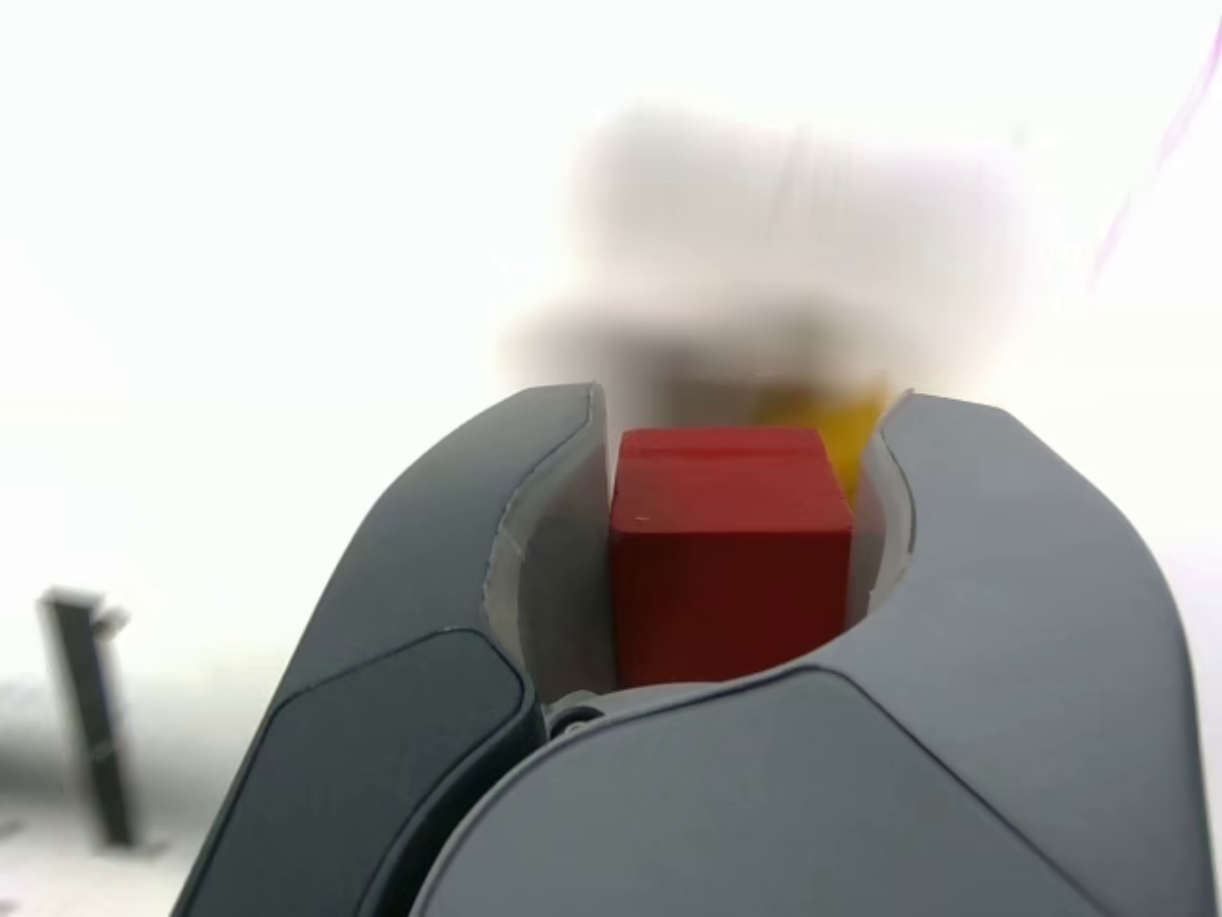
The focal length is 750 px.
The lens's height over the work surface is twenty centimetres.
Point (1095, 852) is seventeen centimetres above the work surface.
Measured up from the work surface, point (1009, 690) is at sixteen centimetres.
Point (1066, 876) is seventeen centimetres above the work surface.
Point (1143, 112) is zero centimetres above the work surface.
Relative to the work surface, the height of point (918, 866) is seventeen centimetres.
